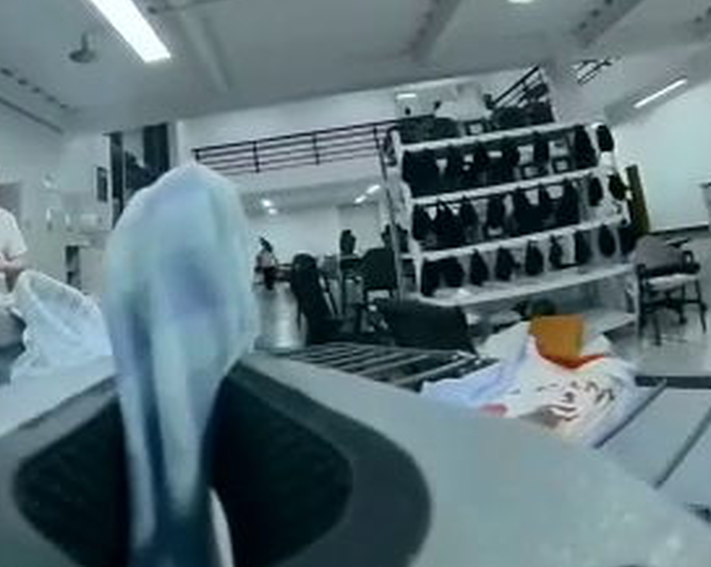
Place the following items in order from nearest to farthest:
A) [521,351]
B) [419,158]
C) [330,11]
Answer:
[521,351]
[330,11]
[419,158]

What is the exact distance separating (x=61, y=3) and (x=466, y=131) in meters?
3.355

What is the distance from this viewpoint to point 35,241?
2.364 m

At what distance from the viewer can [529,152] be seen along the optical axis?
3407mm

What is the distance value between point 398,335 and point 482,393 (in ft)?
3.095

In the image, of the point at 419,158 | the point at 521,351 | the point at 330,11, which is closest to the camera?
the point at 521,351

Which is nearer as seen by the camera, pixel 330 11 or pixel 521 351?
pixel 521 351

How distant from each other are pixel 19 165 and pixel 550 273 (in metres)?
4.764

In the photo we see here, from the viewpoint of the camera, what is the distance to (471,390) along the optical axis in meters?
0.799

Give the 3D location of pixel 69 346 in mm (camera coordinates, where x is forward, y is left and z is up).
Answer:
(213, 173, -52)

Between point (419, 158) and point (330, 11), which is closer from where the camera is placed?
point (330, 11)

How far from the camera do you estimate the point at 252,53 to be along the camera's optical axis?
2.982m

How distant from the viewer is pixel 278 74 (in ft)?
11.421

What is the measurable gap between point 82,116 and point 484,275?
4.190 metres

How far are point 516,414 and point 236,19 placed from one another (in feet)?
9.562

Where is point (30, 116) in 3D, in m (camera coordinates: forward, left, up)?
(2.625, 3.038, 1.472)

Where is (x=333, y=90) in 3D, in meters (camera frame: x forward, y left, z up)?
(3.628, 0.123, 1.855)

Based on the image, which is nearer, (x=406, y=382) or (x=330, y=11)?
(x=406, y=382)

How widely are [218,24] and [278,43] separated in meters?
0.654

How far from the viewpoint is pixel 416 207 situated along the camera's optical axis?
10.612 feet

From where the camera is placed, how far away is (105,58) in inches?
94.16

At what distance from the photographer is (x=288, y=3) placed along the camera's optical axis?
7.762 ft

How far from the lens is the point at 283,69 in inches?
136.65
